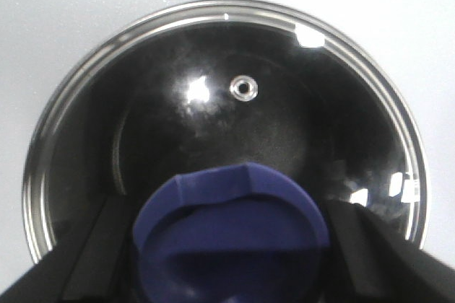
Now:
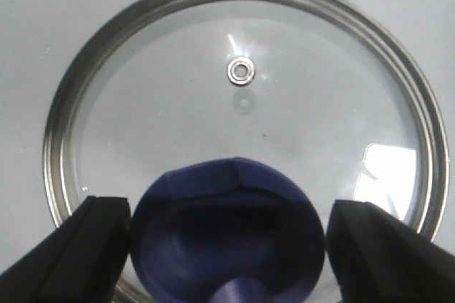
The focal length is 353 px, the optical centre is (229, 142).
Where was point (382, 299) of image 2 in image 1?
on the gripper
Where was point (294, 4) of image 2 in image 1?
out of view
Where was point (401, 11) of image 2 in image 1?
out of view
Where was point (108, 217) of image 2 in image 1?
on the gripper
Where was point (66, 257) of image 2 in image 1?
on the gripper
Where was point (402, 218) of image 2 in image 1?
hidden
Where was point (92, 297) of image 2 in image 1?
on the gripper
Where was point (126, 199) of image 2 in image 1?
on the gripper
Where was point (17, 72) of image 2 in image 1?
out of view
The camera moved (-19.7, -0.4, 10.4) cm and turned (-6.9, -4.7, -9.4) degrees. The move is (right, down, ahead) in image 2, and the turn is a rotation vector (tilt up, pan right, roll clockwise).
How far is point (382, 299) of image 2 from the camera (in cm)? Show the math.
In image 1: it moves with the camera, so can't triangulate
Depth by eye ~ 7.2 cm
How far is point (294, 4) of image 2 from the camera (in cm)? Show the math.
In image 1: out of view, so can't triangulate
Depth by eye ~ 14.4 cm
